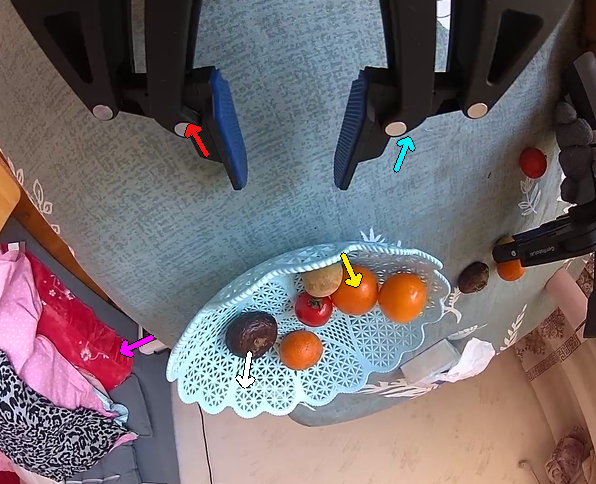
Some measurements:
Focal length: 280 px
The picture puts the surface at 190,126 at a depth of 75 millimetres.
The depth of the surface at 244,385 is 233 millimetres.
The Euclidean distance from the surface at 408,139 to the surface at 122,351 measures 1388 millimetres.
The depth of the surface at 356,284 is 192 millimetres.
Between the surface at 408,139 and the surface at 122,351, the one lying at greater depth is the surface at 122,351.
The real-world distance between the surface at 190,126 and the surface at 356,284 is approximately 152 millimetres.
